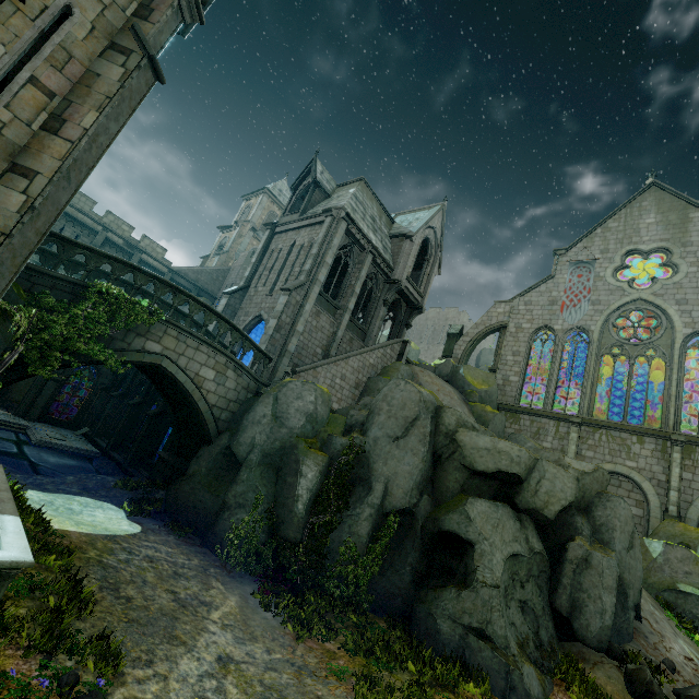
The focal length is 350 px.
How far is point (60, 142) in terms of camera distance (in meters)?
7.08

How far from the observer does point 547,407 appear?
81.4ft

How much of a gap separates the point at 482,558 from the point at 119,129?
47.9ft

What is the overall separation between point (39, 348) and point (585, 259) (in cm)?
3380

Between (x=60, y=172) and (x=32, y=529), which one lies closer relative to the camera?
(x=60, y=172)

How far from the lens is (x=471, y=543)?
1072 cm

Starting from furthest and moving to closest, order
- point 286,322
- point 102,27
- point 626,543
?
point 286,322 → point 626,543 → point 102,27

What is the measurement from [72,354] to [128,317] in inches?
72.3

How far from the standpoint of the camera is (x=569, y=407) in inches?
1781

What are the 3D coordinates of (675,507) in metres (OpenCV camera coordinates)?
(17.45, 8.45, 18.70)

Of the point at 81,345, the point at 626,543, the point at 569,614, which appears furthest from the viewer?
the point at 626,543

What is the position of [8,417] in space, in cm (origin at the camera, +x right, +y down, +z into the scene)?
(-2063, 413, 2112)

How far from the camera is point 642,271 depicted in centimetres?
2981

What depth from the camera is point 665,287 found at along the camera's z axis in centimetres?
2392

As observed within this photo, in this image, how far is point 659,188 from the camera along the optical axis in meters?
27.1

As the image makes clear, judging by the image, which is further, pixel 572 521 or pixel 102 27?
pixel 572 521

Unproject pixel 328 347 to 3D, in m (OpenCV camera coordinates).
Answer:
(-1.36, -0.10, 22.38)

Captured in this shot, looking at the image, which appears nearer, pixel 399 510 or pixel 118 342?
pixel 118 342

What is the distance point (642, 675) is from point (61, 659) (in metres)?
13.4

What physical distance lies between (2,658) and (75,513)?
7713 mm

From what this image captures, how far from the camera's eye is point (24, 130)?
6.95 m

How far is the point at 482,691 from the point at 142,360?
1318 centimetres

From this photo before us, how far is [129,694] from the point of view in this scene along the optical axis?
530 cm
